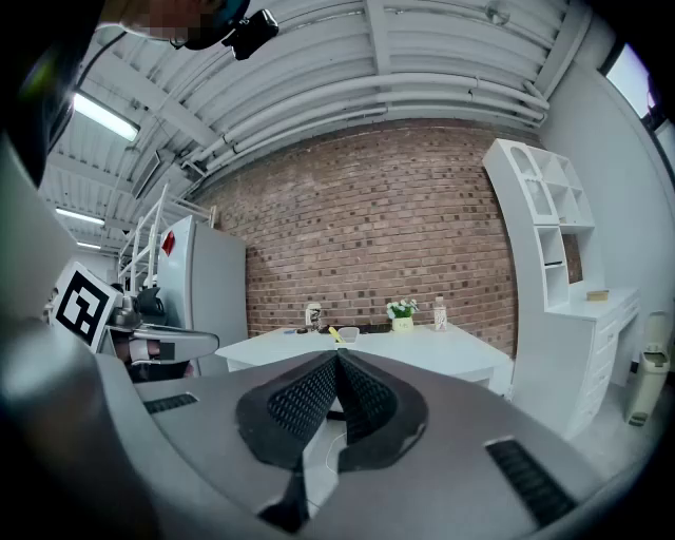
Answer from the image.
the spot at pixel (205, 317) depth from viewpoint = 81.1 centimetres
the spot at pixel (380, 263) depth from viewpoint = 103.7 centimetres
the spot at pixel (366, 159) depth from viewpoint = 113.7 centimetres
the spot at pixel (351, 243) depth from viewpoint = 109.9 centimetres
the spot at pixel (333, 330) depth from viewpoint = 64.4 centimetres
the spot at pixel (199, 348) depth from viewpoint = 13.6 centimetres
